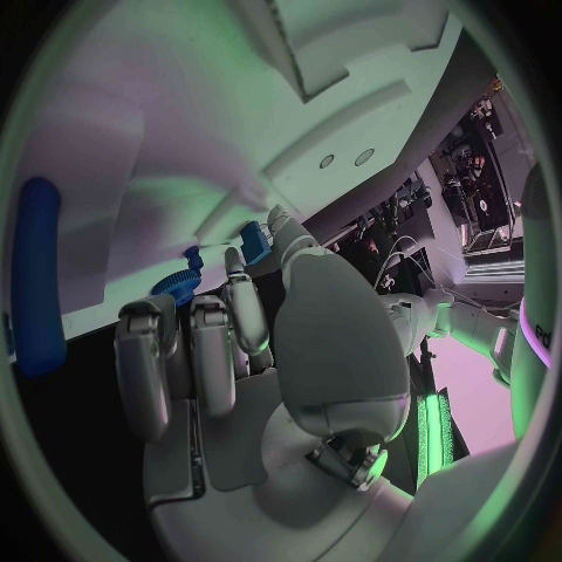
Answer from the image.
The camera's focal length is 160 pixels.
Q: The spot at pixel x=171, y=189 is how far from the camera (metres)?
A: 0.063 m.
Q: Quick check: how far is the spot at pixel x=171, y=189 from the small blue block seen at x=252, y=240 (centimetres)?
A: 7.4 cm.
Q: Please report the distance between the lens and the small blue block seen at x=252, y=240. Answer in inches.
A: 5.1 in.
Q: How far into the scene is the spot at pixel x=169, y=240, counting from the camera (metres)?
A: 0.097 m.
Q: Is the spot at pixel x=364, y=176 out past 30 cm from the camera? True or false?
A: False.
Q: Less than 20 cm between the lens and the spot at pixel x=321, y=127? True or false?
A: True.
